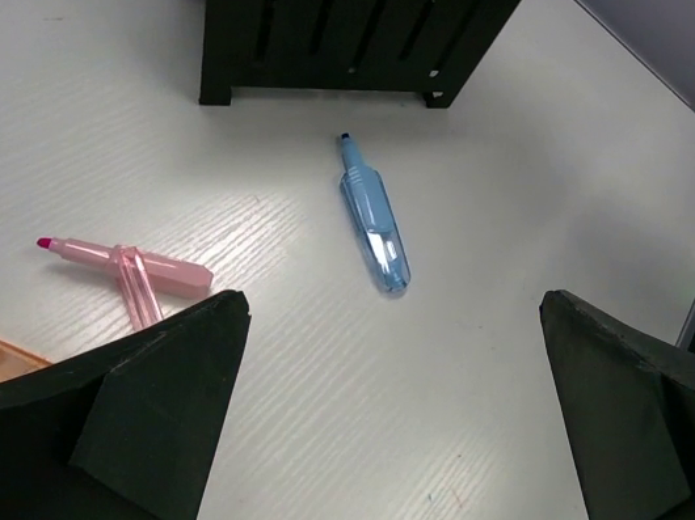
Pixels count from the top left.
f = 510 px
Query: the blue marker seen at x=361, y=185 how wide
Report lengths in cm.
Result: 2.6 cm
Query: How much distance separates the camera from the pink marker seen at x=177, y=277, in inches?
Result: 10.3 in
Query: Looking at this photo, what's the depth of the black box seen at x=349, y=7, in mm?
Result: 289 mm
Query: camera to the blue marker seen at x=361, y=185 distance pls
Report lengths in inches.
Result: 13.1 in
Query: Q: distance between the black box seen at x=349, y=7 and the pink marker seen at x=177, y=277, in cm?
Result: 17.5 cm
